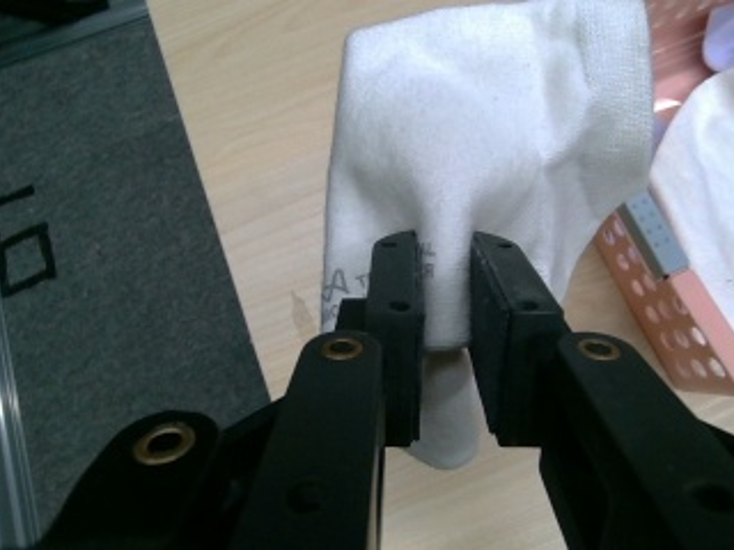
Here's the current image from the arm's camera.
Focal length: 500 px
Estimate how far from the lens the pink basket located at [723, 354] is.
About 175 mm.

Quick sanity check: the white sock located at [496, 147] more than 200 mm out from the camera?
No.

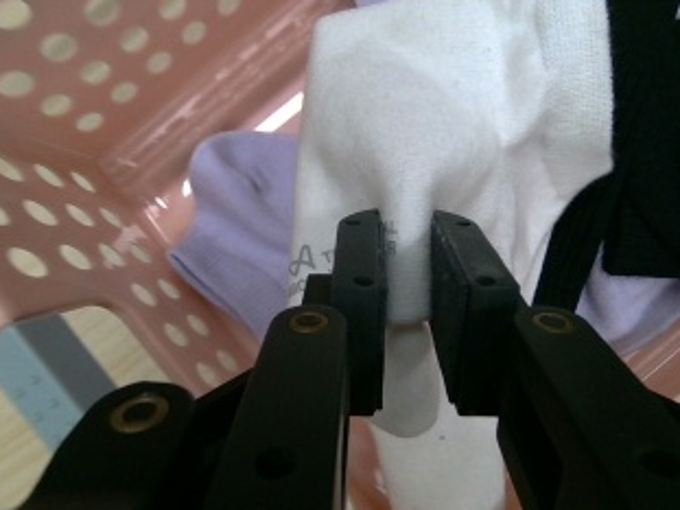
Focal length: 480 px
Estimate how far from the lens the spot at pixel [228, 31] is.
About 165 mm.

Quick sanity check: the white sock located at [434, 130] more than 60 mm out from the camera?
Yes.

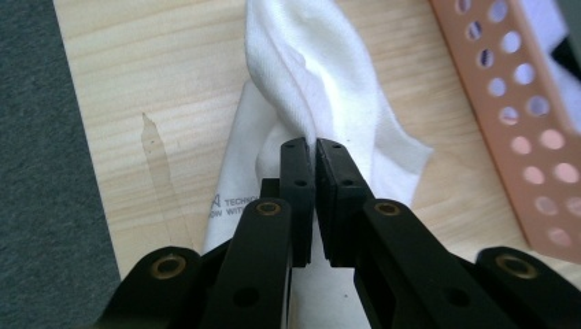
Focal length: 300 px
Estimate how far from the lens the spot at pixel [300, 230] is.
About 84 mm.

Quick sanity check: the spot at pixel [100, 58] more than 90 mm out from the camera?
Yes.

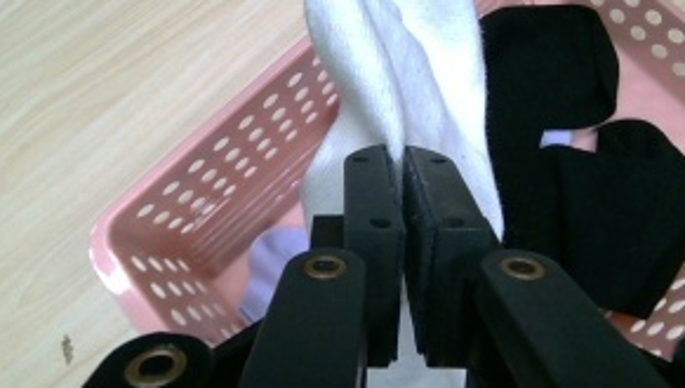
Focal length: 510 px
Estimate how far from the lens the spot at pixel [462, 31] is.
About 134 mm.

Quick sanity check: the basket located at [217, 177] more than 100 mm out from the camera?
Yes.

